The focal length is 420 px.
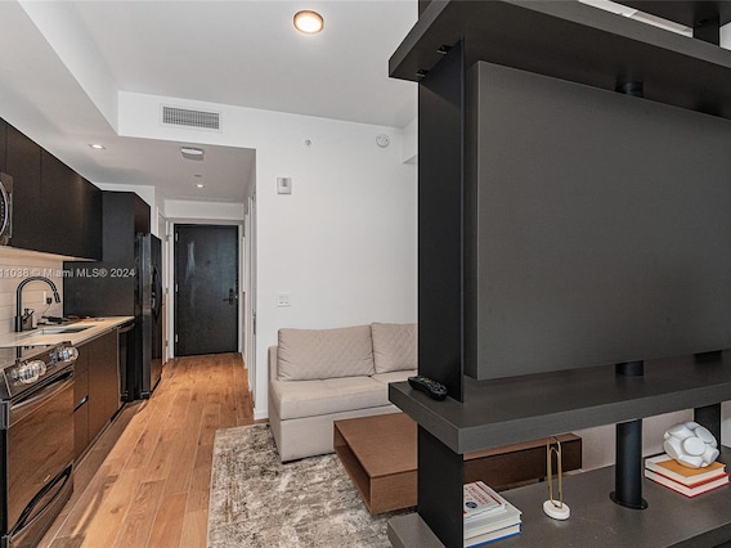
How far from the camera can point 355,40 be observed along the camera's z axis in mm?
2585

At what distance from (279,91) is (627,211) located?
2.95m

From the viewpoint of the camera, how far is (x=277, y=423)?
305 centimetres

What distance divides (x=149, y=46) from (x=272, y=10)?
36.8 inches

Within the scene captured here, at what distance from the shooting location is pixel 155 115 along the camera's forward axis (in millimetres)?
3387

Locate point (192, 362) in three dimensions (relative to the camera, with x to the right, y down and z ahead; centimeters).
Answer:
(-258, 132, 632)

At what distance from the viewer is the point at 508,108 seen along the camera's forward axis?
0.90 meters

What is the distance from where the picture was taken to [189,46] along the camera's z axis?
8.78 ft

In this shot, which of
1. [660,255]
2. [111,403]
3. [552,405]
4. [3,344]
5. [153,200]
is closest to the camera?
[552,405]

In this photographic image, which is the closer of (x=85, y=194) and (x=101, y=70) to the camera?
(x=101, y=70)

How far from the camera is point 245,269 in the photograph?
5.80 metres

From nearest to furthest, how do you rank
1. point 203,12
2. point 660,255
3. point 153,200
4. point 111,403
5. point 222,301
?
point 660,255, point 203,12, point 111,403, point 153,200, point 222,301

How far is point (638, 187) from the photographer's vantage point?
1048mm

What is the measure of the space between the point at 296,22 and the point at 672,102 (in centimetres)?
200

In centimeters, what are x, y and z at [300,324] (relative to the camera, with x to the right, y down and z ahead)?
(-59, 47, 384)

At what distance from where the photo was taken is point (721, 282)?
1166 mm

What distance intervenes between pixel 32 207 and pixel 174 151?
1236 mm

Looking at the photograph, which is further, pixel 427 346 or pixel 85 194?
pixel 85 194

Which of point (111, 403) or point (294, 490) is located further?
point (111, 403)

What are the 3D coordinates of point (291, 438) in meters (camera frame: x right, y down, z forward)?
(-0.51, 1.14, 2.92)

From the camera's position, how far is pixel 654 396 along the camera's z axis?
0.91 meters

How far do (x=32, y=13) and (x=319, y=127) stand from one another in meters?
2.29

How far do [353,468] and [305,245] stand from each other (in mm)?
2088
